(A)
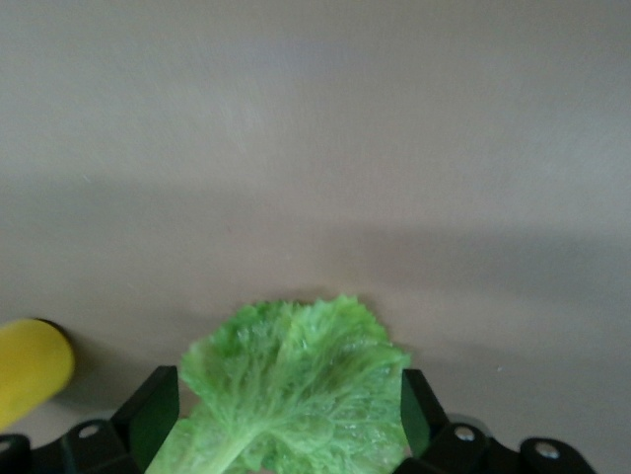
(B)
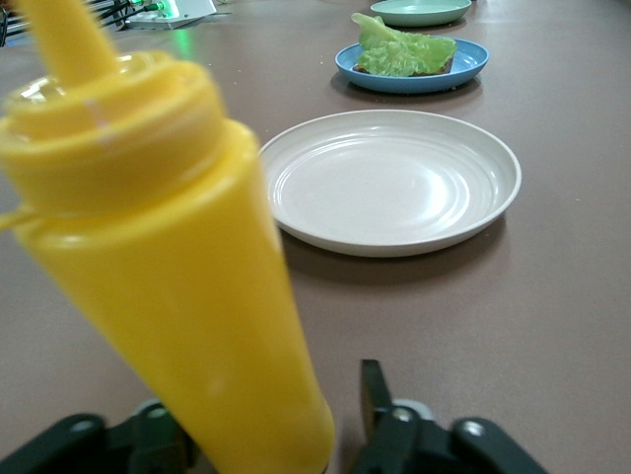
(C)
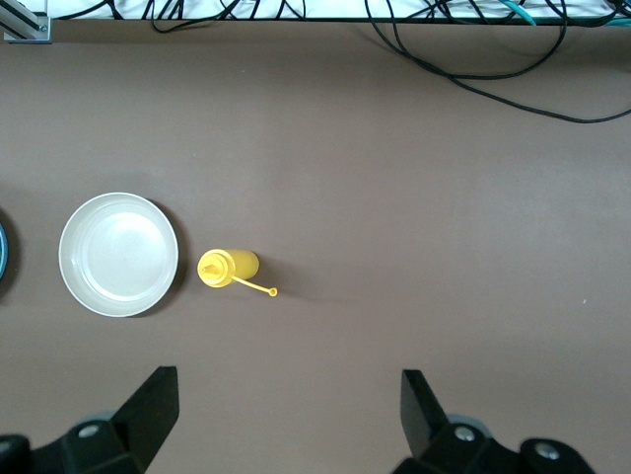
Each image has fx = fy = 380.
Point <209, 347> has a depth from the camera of sixty-one centimetres.
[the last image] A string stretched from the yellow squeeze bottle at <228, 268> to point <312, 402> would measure twenty-eight centimetres.
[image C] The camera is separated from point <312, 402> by sixty centimetres.
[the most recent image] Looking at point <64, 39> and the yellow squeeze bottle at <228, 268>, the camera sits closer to the yellow squeeze bottle at <228, 268>.
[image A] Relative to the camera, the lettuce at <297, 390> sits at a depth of twenty centimetres.
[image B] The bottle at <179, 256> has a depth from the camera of seven centimetres.
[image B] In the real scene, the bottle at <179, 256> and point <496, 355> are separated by seventeen centimetres, point to point.
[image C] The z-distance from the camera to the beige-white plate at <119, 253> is sixty-two centimetres.
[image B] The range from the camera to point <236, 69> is sixty centimetres.
